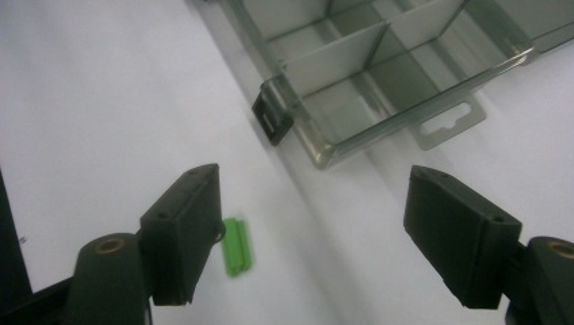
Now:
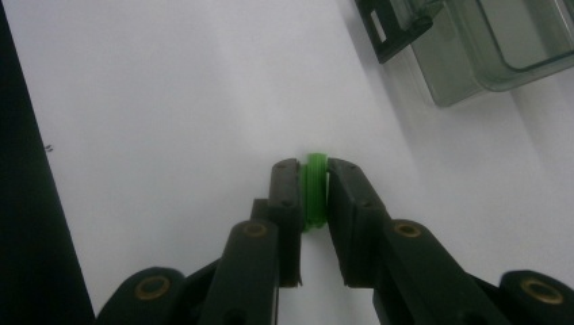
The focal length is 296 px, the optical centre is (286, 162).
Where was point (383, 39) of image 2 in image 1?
[273, 131]
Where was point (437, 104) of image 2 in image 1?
[319, 169]
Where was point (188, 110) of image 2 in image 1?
[141, 196]
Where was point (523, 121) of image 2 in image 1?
[377, 172]
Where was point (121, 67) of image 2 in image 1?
[88, 170]
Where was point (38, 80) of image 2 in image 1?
[20, 188]
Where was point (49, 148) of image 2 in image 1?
[23, 239]
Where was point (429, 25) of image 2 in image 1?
[292, 122]
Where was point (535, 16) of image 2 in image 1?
[369, 107]
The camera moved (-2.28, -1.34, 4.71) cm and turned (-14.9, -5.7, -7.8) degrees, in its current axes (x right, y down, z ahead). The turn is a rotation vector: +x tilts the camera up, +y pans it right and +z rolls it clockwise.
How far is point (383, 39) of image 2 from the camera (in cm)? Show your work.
Same point in image 1: (273, 131)
Lens distortion: small
Without the rotation = (273, 131) rotated by (14.9, 5.7, 7.8) degrees = (313, 50)
Parallax in x = 313 - 383 = -70 px
Pixels from centre = 313 - 286 = 27 px
Depth = (focal length * move right - pixels from centre * move ahead) / parallax = (296 * (-2.28) - 27 * 4.71) / (-70) = (-674.88 - 127.17) / (-70) = -802.05 / (-70) = 11.5 cm
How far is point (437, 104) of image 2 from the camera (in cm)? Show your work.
Same point in image 1: (319, 169)
Lens distortion: small
Without the rotation = (319, 169) rotated by (14.9, 5.7, 7.8) degrees = (355, 97)
Parallax in x = 355 - 437 = -82 px
Pixels from centre = 355 - 286 = 69 px
Depth = (focal length * move right - pixels from centre * move ahead) / parallax = (296 * (-2.28) - 69 * 4.71) / (-82) = (-674.88 - 324.99) / (-82) = -999.87 / (-82) = 12.2 cm
